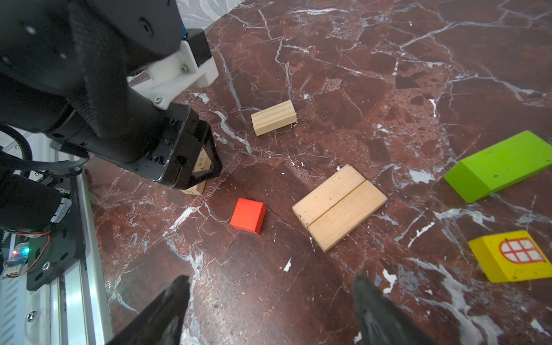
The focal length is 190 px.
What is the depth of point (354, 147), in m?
0.23
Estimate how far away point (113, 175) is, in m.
0.32
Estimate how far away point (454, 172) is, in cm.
17.7
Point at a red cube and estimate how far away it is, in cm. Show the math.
Position in the image: (248, 216)
Endpoints: (244, 230), (252, 200)
Apparent span = sqrt((252 - 244)^2 + (230 - 200)^2) = 31 px
Real span ≈ 3.1 cm
Depth = focal length * real span / apparent span = 190 * 3.1 / 31 = 19.0 cm
